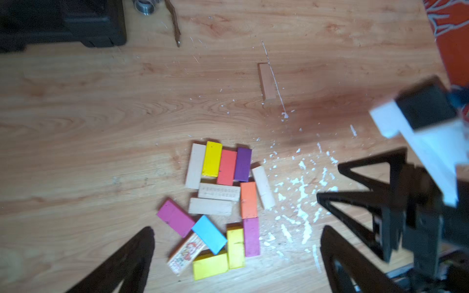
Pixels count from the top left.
(1) If the light blue block @ 206,230 were slid to the orange block @ 248,186, which way would it move in the image, down or up?
Solution: up
(2) To bring the plain block @ 171,214 to the orange block @ 248,186, should the robot move it toward the left or the right side of the image?
Solution: right
(3) To move the yellow block @ 210,169 onto the spot where the plain block @ 171,214 is, which way and how far in camera left/right, up/down and forward/back? Use cm.
Solution: 6.3 cm left, 6.8 cm down and 2.6 cm back
